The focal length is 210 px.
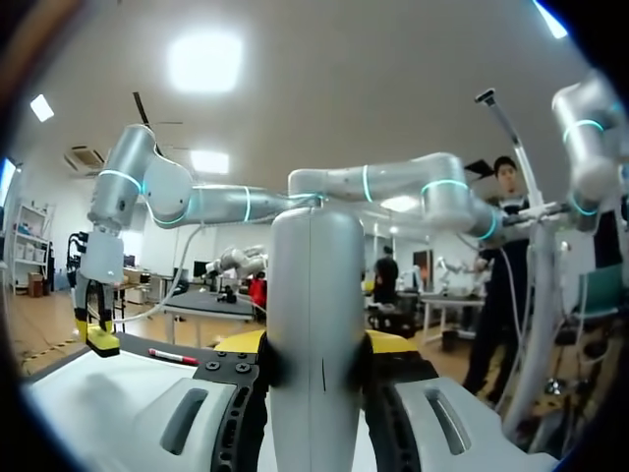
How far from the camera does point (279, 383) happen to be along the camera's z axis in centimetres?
7.9

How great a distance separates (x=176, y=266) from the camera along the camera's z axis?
3.784m

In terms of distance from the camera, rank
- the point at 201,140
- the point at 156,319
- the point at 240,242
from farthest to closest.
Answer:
1. the point at 240,242
2. the point at 156,319
3. the point at 201,140

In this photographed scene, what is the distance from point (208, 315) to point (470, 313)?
11.407ft

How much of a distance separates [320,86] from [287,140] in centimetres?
97.4

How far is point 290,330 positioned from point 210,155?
10.650 ft

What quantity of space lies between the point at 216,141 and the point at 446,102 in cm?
278.5

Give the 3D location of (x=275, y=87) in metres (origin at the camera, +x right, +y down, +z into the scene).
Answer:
(-0.417, -1.487, 1.533)

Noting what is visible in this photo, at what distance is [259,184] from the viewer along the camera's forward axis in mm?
3618

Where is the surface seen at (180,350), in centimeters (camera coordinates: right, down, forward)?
(-39.0, 29.9, 43.0)

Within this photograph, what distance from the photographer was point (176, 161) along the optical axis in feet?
8.440

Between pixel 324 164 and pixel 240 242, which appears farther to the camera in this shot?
pixel 240 242

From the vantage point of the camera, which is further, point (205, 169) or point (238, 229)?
point (238, 229)

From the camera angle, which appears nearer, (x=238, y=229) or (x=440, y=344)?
(x=440, y=344)

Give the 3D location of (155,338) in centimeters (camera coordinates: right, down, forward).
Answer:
(-217.4, 126.2, 190.3)

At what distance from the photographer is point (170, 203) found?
0.297 meters

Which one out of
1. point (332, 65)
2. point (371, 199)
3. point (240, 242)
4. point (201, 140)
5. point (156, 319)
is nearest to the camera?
point (371, 199)

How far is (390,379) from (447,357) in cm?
274.0

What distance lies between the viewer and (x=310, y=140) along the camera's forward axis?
240.2 cm

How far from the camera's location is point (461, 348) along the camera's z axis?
208.1 cm

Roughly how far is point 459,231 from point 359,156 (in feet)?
8.451

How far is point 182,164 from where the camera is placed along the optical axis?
268.4 cm

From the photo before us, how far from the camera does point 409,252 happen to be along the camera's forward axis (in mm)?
4857
